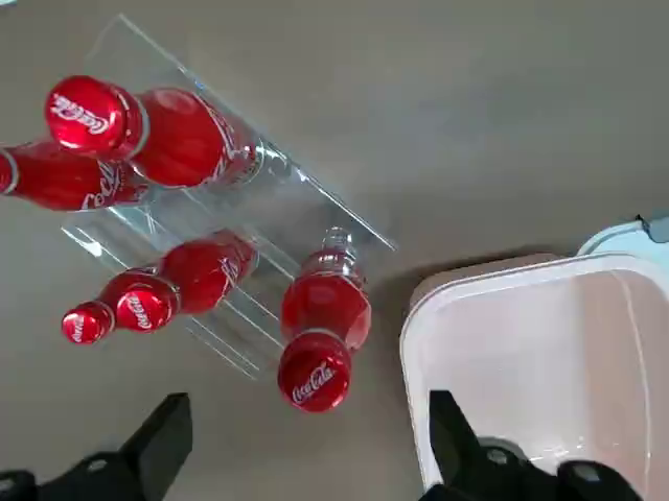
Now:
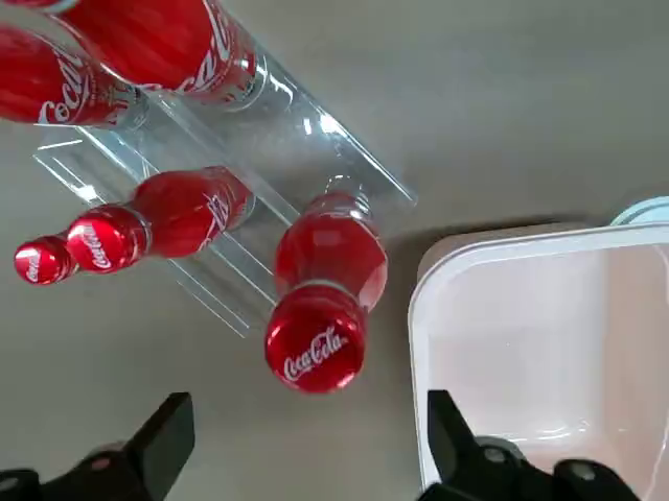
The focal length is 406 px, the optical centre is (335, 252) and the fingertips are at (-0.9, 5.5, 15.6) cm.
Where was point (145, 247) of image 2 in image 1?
[177, 308]
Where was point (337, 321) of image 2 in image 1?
[328, 358]
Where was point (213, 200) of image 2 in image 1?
[225, 263]
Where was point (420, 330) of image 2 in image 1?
[412, 360]
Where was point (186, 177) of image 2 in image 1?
[203, 246]
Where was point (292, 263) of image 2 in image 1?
[294, 315]
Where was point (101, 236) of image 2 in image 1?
[144, 303]
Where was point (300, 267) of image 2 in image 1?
[300, 319]
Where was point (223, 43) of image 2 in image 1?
[231, 147]
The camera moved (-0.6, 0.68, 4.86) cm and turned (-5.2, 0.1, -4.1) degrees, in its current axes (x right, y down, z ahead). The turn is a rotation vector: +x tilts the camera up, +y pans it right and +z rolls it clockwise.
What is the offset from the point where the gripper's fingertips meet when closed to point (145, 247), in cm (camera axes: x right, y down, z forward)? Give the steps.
Match in image 1: (177, 308)
Lens distortion: small
With the camera's turn undone = (177, 308) rotated by (5.2, -0.1, 4.1) degrees = (175, 260)
Shift in x = 175 − 145 = 30 px
Pixels from centre = 175 − 335 = -160 px
Depth = (focal length × move right − pixels from centre × move ahead) / shift = (406 × (-0.6) − (-160) × 4.86) / 30 = (-243.6 − (-777.6)) / 30 = 534 / 30 = 17.8 cm
Right of the camera = (x − centre x) × depth / focal length = (145 − 335) × 17.8 / 406 = -8.3 cm
Down from the camera = (y − centre y) × depth / focal length = (247 − 252) × 17.8 / 406 = -0.2 cm
From the fingertips = (right, down, depth) − fingertips = (-8.3, -0.2, 17.8) − (-0.9, 5.5, 15.6) = (-7.4, -5.7, 2.2) cm
Would the fingertips close on that exact spot? no
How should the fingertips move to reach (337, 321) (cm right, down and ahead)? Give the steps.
Match in image 1: (328, 358)
Lens distortion: small
With the camera's turn undone = (328, 358) rotated by (5.2, -0.1, 4.1) degrees = (321, 319)
Shift in x = 321 − 337 = -16 px
Pixels from centre = 321 − 335 = -14 px
Depth = (focal length × move right − pixels from centre × move ahead) / shift = (406 × (-0.6) − (-14) × 4.86) / (-16) = (-243.6 − (-68.04)) / (-16) = -175.56 / (-16) = 11.0 cm
Right of the camera = (x − centre x) × depth / focal length = (337 − 335) × 11.0 / 406 = 0.1 cm
Down from the camera = (y − centre y) × depth / focal length = (321 − 252) × 11.0 / 406 = 1.9 cm
From the fingertips = (right, down, depth) − fingertips = (0.1, 1.9, 11.0) − (-0.9, 5.5, 15.6) = (1.0, -3.6, -4.6) cm
Would the fingertips close on that exact spot? no
